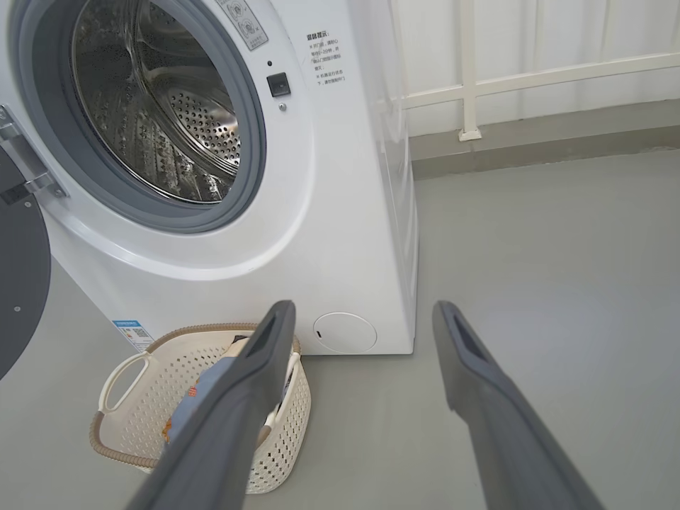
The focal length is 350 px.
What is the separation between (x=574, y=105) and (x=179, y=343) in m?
1.26

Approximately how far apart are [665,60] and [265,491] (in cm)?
130.6

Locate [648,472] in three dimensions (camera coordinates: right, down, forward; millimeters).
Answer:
(346, 246, 373)

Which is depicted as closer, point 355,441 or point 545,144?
point 355,441

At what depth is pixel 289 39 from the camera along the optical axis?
33.5 centimetres

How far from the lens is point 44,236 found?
49.6cm

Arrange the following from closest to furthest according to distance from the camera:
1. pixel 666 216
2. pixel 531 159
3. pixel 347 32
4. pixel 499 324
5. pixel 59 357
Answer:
pixel 347 32
pixel 499 324
pixel 666 216
pixel 59 357
pixel 531 159

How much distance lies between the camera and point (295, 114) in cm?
38.2

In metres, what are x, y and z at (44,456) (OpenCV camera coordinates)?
(-0.522, 0.357, 0.617)

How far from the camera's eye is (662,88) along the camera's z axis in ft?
3.21

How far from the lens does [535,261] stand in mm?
692

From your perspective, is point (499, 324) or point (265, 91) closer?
point (265, 91)

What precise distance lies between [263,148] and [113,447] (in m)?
0.45

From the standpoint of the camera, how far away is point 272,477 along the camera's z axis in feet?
1.40

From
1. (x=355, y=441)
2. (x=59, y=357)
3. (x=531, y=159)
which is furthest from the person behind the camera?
(x=531, y=159)

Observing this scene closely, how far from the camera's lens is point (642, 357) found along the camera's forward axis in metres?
0.48

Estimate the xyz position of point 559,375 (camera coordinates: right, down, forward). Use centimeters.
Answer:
(31.3, 17.3, 49.3)

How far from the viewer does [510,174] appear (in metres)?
1.00

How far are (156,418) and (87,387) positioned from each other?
298 millimetres

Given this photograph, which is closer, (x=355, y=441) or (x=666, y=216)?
(x=355, y=441)

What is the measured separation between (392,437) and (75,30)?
0.67m

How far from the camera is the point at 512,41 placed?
95.8 centimetres

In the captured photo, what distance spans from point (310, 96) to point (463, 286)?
1.587ft
